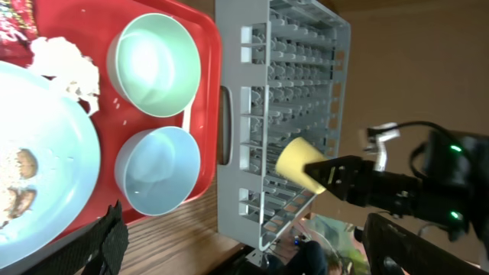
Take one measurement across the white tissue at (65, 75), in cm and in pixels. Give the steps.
Real size ≈ 4.2 cm
Edge pixels: (53, 90), (82, 56)
Size in the image = √((82 - 53)² + (90 - 56)²) = 45 px
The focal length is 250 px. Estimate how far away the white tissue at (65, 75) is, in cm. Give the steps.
Depth = focal length × real size / size in the image = 250 × 4.2 / 45 = 23.3 cm
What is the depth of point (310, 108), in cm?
69.3
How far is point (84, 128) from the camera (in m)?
0.261
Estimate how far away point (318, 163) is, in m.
0.394
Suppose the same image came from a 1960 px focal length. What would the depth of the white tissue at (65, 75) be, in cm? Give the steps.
Depth = focal length × real size / size in the image = 1960 × 4.2 / 45 = 182.9 cm
